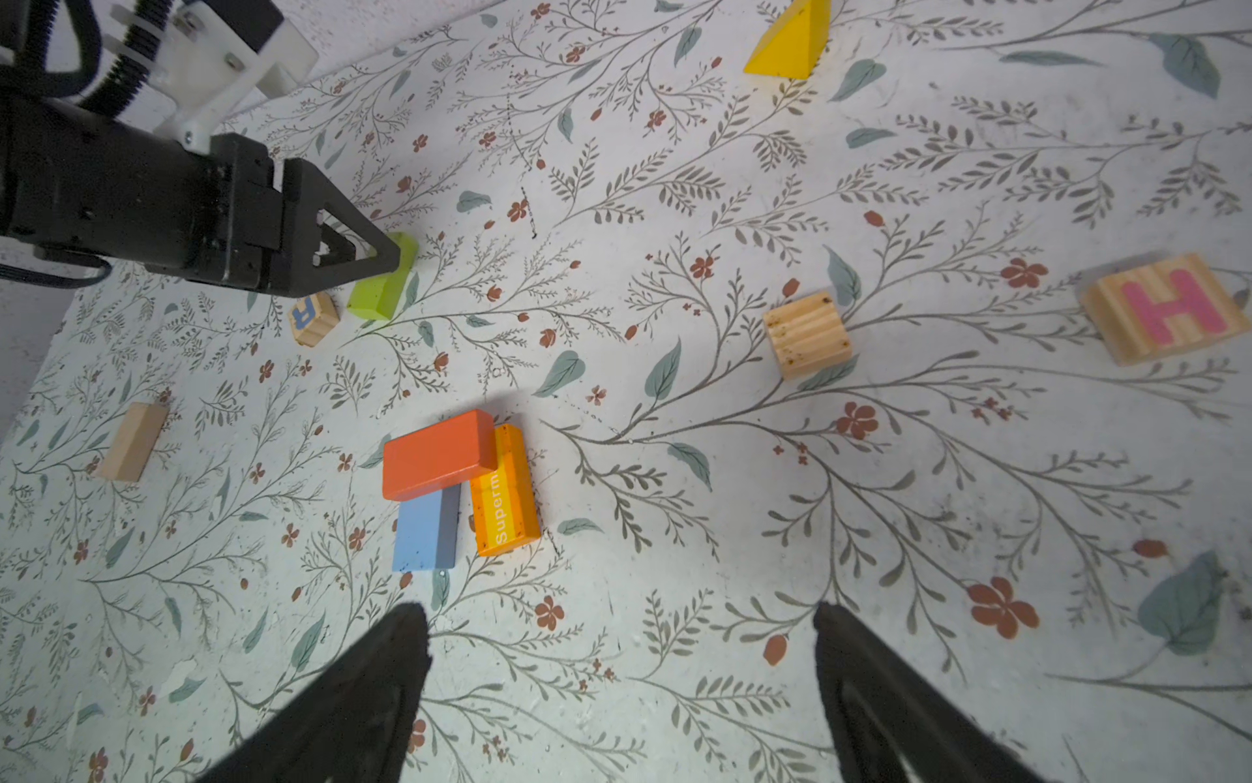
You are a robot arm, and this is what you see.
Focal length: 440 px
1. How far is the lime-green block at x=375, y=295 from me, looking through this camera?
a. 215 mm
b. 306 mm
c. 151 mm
b
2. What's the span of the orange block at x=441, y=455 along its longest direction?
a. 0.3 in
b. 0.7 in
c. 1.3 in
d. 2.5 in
d
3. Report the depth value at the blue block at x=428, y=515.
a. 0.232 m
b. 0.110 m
a
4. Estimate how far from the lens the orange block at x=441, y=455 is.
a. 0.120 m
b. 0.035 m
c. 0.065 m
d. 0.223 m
d
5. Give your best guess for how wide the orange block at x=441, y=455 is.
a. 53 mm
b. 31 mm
b
